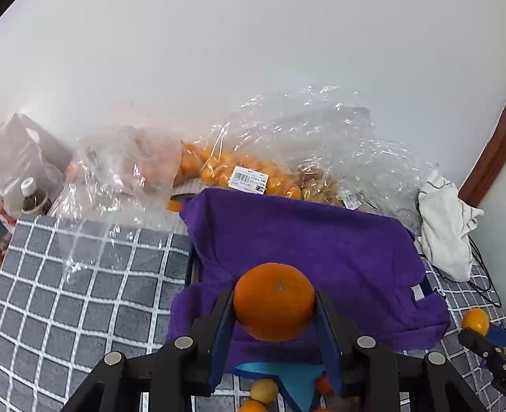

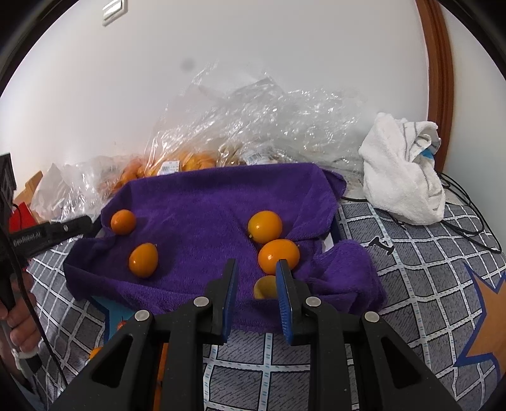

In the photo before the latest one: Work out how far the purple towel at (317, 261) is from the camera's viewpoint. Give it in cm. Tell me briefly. 30.9 centimetres.
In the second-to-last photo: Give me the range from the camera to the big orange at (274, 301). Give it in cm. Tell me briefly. Around 10.0 centimetres.
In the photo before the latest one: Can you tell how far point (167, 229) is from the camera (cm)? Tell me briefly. Roughly 30.0 centimetres.
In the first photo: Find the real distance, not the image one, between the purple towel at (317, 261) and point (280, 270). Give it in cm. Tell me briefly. My estimate is 21.4 centimetres.
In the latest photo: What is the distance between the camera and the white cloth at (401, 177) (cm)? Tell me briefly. It's about 17.9 centimetres away.
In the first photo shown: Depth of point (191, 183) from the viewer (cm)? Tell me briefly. About 39.5 centimetres.
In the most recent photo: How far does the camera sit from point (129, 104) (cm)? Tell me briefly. That's 35.7 centimetres.
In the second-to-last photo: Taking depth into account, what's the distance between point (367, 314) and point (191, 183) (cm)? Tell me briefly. About 33.0 centimetres, straight-line.
